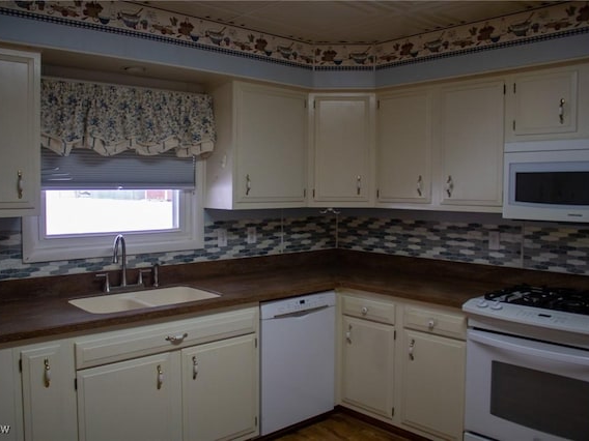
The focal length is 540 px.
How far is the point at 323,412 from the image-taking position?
10.6ft

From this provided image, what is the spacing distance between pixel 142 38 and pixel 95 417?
180 cm

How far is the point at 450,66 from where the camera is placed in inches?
121

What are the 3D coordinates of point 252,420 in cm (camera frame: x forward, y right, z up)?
(290, -22, -107)

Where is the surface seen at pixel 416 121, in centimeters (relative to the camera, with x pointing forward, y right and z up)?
(325, 73, 59)

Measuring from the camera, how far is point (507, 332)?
2.56m

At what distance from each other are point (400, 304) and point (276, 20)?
1.70 meters

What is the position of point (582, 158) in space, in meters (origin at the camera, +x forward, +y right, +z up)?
(2.57, 1.35, 0.29)

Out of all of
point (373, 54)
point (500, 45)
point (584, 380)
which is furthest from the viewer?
point (373, 54)

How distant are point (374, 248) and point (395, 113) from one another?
3.22 ft

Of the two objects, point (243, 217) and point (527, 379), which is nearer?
point (527, 379)

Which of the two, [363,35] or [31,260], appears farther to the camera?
[363,35]

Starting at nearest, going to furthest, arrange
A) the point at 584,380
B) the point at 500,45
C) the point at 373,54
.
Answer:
the point at 584,380 < the point at 500,45 < the point at 373,54

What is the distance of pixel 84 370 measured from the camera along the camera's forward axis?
2.28m

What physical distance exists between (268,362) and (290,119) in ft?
4.80

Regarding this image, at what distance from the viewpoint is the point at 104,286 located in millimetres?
2907

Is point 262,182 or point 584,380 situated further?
point 262,182

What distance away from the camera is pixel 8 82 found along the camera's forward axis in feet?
7.56

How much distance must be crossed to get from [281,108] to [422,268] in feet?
4.50

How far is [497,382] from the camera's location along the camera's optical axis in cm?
260

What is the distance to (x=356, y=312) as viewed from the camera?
3177 millimetres

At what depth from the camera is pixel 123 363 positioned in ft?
7.85

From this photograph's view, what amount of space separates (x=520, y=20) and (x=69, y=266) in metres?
2.68
